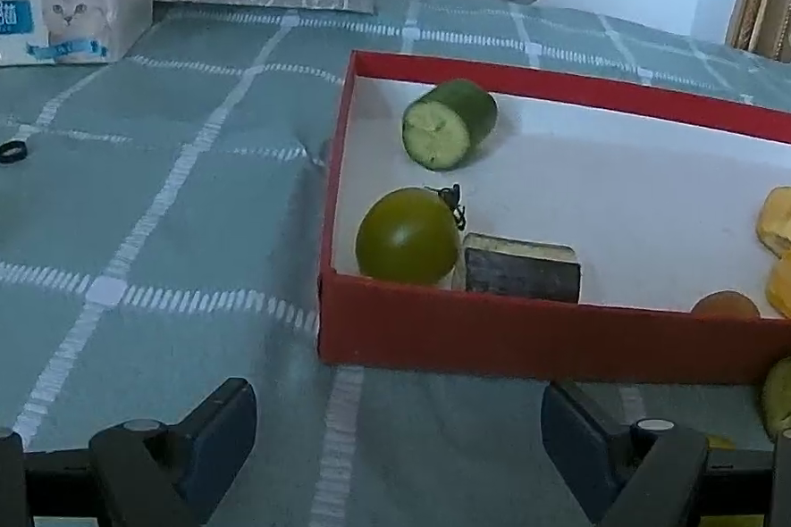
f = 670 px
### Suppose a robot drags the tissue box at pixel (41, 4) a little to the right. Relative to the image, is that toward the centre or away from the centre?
toward the centre

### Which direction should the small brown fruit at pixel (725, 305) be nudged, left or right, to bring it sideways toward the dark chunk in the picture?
left

